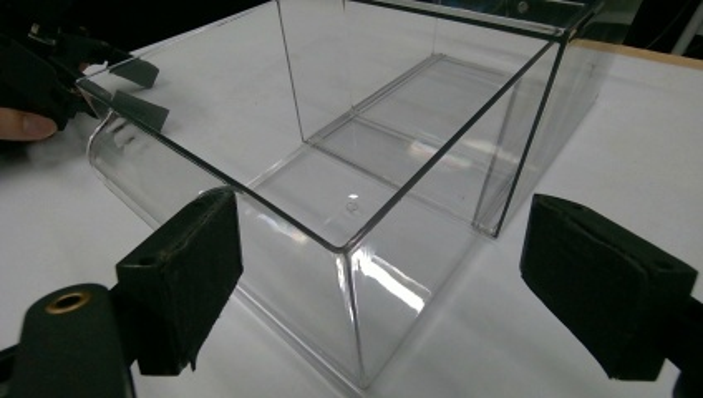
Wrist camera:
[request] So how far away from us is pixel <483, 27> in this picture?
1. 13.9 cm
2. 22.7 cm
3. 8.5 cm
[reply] 1
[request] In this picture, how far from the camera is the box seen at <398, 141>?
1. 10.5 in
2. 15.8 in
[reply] 1
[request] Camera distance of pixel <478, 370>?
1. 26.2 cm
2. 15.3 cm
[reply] 2
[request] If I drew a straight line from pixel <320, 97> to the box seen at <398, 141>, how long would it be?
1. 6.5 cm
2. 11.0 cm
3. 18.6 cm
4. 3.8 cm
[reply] 1
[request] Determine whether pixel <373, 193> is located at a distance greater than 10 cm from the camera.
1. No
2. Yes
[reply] 2
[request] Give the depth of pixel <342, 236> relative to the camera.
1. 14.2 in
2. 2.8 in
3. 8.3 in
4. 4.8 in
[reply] 3
